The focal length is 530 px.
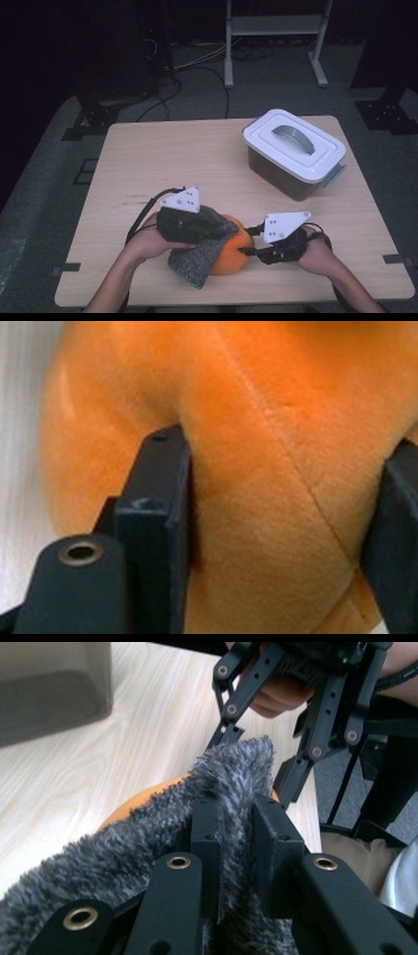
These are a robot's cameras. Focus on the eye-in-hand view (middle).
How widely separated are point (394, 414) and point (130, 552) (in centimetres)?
4.7

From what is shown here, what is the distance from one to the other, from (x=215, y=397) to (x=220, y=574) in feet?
0.102

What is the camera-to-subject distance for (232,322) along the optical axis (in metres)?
0.080

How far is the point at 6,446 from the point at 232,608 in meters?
0.151

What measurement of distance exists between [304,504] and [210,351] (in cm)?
2.8

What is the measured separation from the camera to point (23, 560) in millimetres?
191

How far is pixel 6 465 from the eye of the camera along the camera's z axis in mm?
209

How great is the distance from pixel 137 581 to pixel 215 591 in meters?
0.024

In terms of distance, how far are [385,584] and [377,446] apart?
0.022m

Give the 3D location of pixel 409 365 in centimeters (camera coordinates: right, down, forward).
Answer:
(3.3, -1.9, 8.5)

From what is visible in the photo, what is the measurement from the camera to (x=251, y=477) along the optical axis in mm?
83

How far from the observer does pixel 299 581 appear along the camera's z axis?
0.291ft

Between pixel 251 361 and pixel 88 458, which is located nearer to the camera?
pixel 251 361

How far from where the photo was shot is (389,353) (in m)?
0.084

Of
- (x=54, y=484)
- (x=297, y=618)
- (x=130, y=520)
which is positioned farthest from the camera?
(x=54, y=484)

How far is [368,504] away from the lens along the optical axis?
0.086 meters

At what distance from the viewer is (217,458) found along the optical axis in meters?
0.085

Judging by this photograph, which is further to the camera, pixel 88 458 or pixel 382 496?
pixel 88 458

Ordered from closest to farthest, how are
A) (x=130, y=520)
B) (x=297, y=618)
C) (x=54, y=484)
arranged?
(x=130, y=520)
(x=297, y=618)
(x=54, y=484)

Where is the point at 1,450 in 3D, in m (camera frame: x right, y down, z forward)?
(-0.083, -0.011, 0.213)

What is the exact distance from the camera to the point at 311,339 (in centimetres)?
8.1

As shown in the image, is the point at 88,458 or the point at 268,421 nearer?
the point at 268,421

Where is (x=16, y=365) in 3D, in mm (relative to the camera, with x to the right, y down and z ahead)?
(-87, -50, 236)
